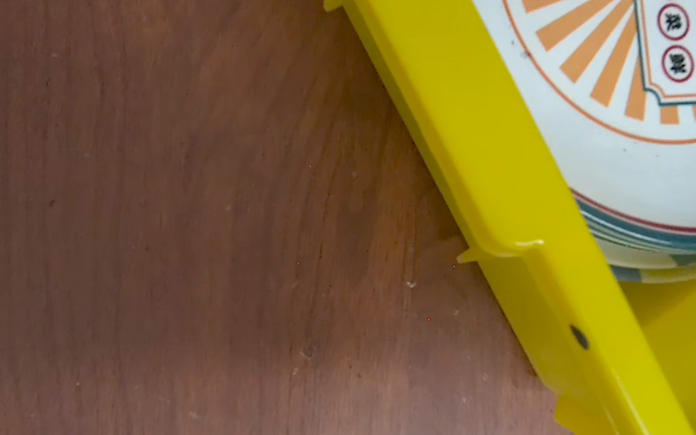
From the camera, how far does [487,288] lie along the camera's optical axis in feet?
0.691

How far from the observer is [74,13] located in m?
0.211

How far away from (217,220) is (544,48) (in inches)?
5.01

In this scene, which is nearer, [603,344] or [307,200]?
[603,344]

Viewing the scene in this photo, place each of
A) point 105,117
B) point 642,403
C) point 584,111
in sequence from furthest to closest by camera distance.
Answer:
point 105,117
point 584,111
point 642,403

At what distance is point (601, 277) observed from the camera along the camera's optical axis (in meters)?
0.115

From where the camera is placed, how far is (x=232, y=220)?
0.207 metres

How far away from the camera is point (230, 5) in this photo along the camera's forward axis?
8.50 inches

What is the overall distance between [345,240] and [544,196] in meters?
0.103

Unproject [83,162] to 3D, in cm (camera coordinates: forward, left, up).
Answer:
(20.6, 9.0, 1.7)

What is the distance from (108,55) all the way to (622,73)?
18.0cm

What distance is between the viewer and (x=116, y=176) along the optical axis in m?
0.206

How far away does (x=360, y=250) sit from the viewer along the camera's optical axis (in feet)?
0.687

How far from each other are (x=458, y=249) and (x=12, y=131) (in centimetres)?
16.0

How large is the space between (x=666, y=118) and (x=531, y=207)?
0.106 meters

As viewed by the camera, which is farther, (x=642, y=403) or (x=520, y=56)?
(x=520, y=56)

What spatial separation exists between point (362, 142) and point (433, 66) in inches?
3.78

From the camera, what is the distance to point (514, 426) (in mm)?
206

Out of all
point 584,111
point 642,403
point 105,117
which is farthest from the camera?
point 105,117

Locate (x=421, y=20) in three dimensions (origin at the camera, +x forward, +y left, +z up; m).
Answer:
(0.119, -0.016, 0.038)

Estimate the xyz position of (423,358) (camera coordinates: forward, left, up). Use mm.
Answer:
(206, -30, -50)

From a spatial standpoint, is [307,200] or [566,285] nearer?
[566,285]

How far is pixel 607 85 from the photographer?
0.188m
